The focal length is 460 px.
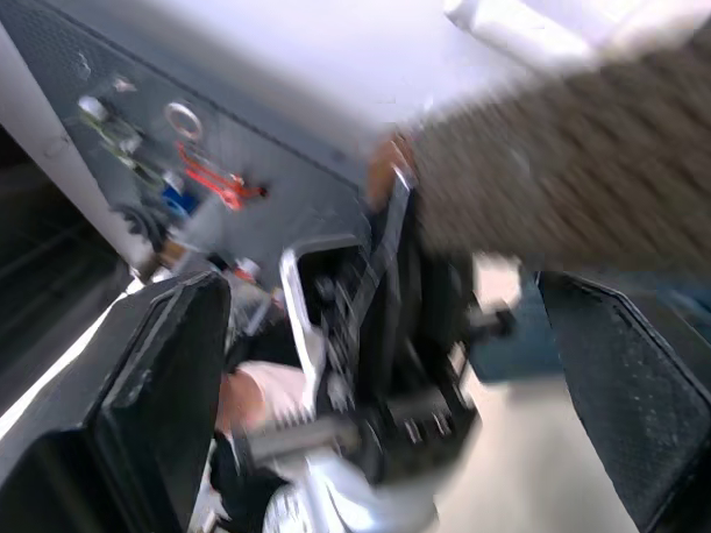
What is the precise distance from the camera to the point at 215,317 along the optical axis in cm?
9.0

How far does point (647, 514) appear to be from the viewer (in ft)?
0.22

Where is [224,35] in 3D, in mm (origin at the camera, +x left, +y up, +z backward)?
(275, 482, -946)

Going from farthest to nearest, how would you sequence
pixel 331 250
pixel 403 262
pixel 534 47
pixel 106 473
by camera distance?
pixel 534 47 > pixel 331 250 > pixel 403 262 > pixel 106 473

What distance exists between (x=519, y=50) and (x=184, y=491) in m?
0.73

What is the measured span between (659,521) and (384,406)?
0.08 m

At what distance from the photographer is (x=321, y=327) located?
0.525 feet

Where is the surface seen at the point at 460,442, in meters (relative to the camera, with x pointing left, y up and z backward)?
(-0.032, -0.053, -0.137)

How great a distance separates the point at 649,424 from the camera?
6.6cm

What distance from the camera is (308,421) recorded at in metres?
0.14

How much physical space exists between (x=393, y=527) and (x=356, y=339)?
9.9 cm

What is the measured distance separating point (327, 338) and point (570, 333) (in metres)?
0.09

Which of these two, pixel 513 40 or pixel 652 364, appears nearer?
pixel 652 364

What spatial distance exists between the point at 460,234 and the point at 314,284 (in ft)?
0.32

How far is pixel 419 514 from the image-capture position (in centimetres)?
17.9

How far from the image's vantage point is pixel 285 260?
192 millimetres

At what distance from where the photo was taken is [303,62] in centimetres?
93.4

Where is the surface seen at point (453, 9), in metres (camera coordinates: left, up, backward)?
(-0.141, 0.372, -0.654)

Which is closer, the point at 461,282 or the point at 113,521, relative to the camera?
the point at 113,521

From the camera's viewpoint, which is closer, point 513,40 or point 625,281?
point 625,281

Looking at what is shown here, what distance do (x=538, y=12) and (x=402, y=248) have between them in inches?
26.58

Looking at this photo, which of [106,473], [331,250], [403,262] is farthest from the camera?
[331,250]

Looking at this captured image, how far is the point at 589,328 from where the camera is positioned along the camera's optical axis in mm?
79
